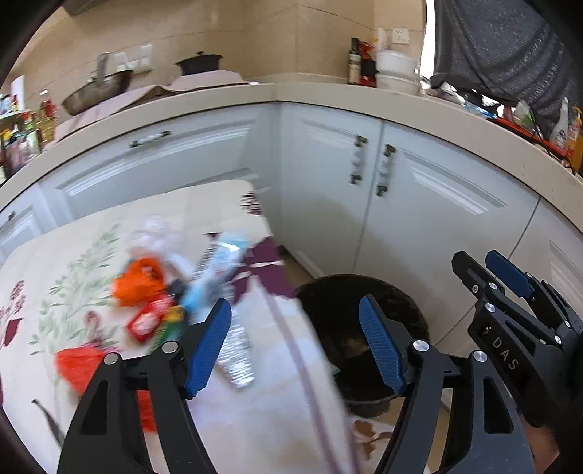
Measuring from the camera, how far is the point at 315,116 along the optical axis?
0.533 m

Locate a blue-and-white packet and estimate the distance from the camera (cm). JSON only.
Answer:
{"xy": [219, 270], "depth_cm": 17.7}

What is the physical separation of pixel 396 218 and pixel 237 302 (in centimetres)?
40.5

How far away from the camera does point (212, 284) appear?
0.164m

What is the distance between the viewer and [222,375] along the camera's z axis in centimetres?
13.7

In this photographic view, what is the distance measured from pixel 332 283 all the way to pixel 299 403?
32.9 cm

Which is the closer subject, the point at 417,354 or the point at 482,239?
the point at 417,354

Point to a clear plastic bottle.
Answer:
(237,350)

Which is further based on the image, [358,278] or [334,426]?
[358,278]

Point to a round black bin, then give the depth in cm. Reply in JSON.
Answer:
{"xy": [334, 310], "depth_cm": 46.2}

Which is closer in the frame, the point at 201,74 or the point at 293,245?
the point at 201,74

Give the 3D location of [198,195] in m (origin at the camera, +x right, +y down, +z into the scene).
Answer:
(-0.160, -0.082, 0.343)

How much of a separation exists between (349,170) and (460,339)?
0.499 metres

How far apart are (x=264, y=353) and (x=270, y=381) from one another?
23 mm

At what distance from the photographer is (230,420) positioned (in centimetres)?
11.1

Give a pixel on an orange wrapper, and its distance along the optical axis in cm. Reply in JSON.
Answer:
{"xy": [137, 286], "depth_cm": 15.7}

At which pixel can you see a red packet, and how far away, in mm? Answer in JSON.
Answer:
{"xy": [146, 323], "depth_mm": 143}

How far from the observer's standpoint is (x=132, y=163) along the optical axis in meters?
0.468

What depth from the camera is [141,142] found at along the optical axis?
0.437 meters

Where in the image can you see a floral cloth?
[55,255]

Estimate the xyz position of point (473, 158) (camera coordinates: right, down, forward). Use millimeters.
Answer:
(294, -142, 259)

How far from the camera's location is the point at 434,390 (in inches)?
1.91

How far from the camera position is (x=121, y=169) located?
17.89 inches
